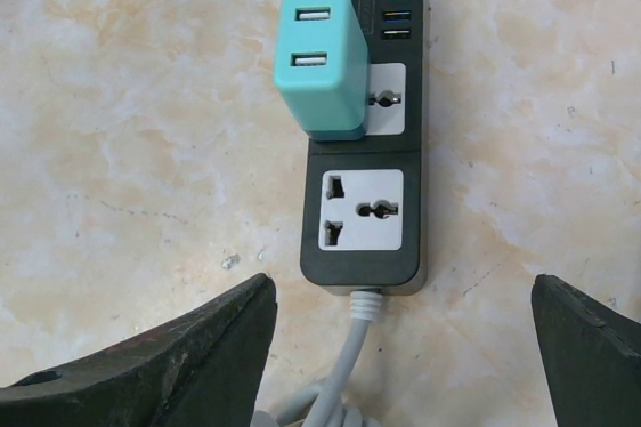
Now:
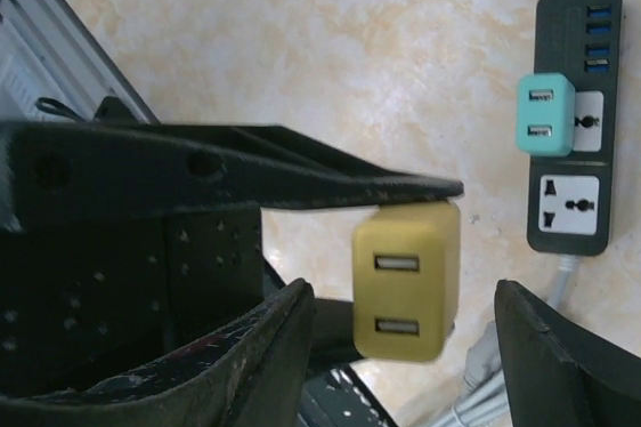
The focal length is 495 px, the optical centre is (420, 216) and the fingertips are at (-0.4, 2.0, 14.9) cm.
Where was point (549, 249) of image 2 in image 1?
[334, 280]
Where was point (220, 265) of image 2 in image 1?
out of view
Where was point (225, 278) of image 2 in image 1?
out of view
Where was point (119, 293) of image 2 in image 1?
out of view
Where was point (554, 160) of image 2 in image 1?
[342, 146]
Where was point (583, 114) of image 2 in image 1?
[380, 89]
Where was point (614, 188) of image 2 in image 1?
[426, 202]
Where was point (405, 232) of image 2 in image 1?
out of view
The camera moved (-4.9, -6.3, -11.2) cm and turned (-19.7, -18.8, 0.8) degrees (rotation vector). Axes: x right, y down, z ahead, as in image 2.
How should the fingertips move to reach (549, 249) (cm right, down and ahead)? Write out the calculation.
Match in image 1: (334, 280)
Lens distortion: small
Corrected for the turn = (334, 280) rotated by (19.7, 18.8, -0.8) degrees = (499, 106)
Disparity in y = 106 - 249 = -143 px
Pixels from centre = 106 - 216 = -110 px
Depth = (focal length × move down - pixels from centre × move ahead) / disparity = (495 × (-6.3) - (-110) × (-11.2)) / (-143) = (-3118.5 - 1232) / (-143) = -4350.5 / (-143) = 30.4 cm
Right of the camera = (x - centre x) × depth / focal length = (549 - 420) × 30.4 / 495 = 7.9 cm
Down from the camera = (y - centre y) × depth / focal length = (249 - 216) × 30.4 / 495 = 2.0 cm
From the fingertips = (right, down, depth) - fingertips = (7.9, 2.0, 30.4) - (-0.4, 2.0, 14.9) = (8.3, 0.0, 15.5) cm
Would the fingertips close on that exact spot? no
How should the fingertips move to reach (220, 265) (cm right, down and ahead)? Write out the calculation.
Match in image 1: out of view, so can't triangulate
Depth by eye ≈ 17.4 cm
Right of the camera = (x - centre x) × depth / focal length = (220 - 420) × 17.4 / 495 = -7.0 cm
Down from the camera = (y - centre y) × depth / focal length = (265 - 216) × 17.4 / 495 = 1.7 cm
From the fingertips = (right, down, depth) - fingertips = (-7.0, 1.7, 17.4) - (-0.4, 2.0, 14.9) = (-6.6, -0.3, 2.5) cm
Would the fingertips close on that exact spot? no
